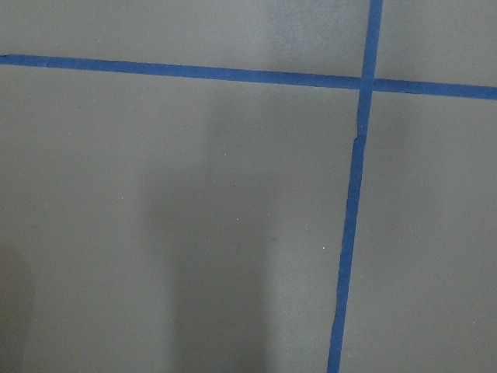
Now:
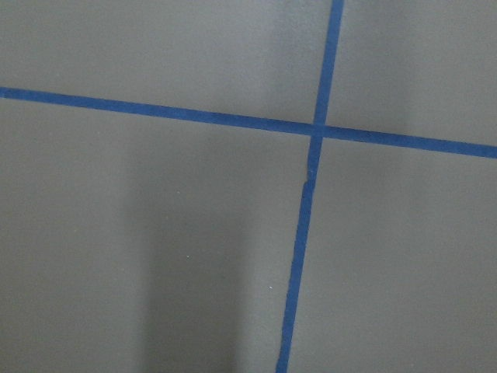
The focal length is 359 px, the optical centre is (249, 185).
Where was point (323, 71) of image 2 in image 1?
[371, 23]
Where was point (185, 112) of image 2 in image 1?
[229, 72]
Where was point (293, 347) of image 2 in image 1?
[348, 308]
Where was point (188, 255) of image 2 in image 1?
[237, 218]
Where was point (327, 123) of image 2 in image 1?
[376, 75]
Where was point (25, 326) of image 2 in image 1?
[74, 297]
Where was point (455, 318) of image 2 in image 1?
out of view
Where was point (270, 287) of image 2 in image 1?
[323, 247]
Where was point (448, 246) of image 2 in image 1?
out of view
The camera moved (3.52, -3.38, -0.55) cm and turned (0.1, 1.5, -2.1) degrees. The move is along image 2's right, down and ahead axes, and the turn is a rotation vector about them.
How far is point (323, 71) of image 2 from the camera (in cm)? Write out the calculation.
In image 1: (371, 23)
Lens distortion: small
With the camera's turn undone = (371, 23) rotated by (-0.1, -1.5, 2.1) degrees = (366, 30)
Parallax in x = 366 - 323 = 43 px
Pixels from centre = 366 - 249 = 117 px
Depth = (focal length * move right - pixels from centre * move ahead) / parallax = (359 * 3.52 - 117 * (-0.55)) / 43 = (1263.68 - (-64.35)) / 43 = 1328.03 / 43 = 30.9 cm
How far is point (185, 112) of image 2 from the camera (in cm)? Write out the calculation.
In image 1: (229, 72)
Lens distortion: small
With the camera's turn undone = (229, 72) rotated by (-0.1, -1.5, 2.1) degrees = (224, 72)
Parallax in y = 72 - 112 = -40 px
Pixels from centre = 72 - 185 = -113 px
Depth = (focal length * move down - pixels from centre * move ahead) / parallax = (359 * (-3.38) - (-113) * (-0.55)) / (-40) = (-1213.42 - 62.15) / (-40) = -1275.57 / (-40) = 31.9 cm
